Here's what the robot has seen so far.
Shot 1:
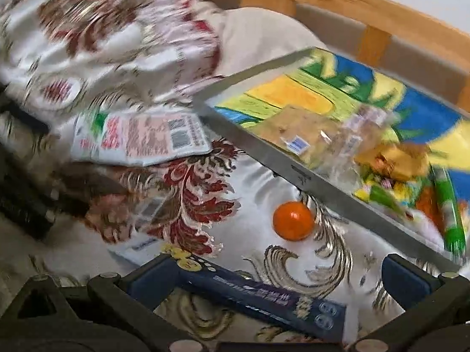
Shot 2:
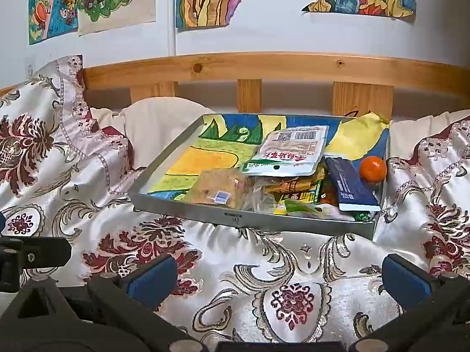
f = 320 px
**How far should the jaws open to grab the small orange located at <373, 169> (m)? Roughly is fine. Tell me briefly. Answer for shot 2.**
Somewhere near 0.03m.

